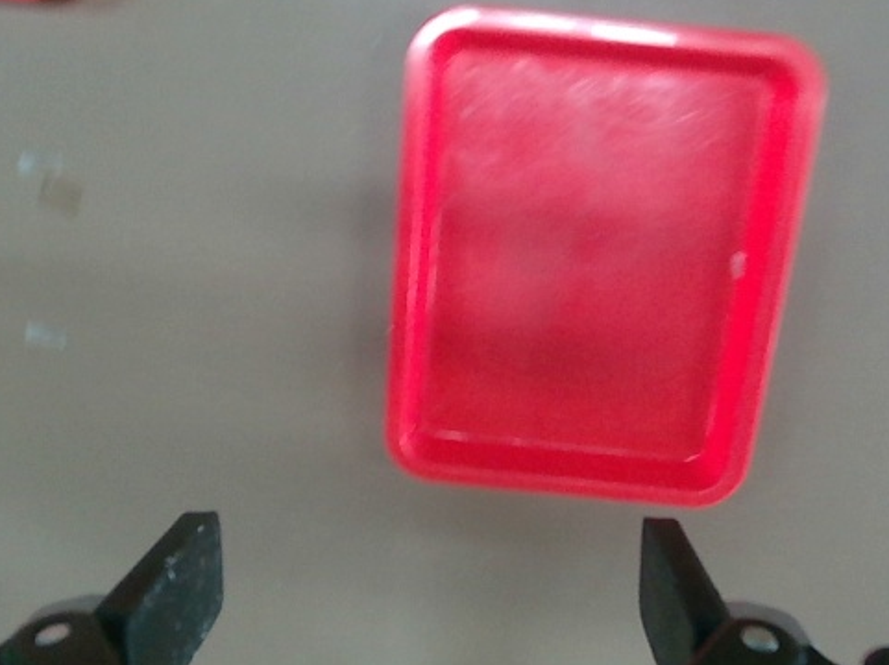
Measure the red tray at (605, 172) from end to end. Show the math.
True size ≈ 33.1 cm
Edges: (574, 492), (621, 22)
Size in the image = √((621 - 574)² + (492 - 22)²) = 472 px
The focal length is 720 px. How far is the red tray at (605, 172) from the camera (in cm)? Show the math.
Distance = focal length · true size / size in the image = 720 · 33.1 / 472 = 50.5 cm
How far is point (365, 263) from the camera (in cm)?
52.2
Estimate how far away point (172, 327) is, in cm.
54.1
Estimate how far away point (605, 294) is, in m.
0.519
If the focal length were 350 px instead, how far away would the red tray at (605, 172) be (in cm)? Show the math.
Distance = focal length · true size / size in the image = 350 · 33.1 / 472 = 24.5 cm
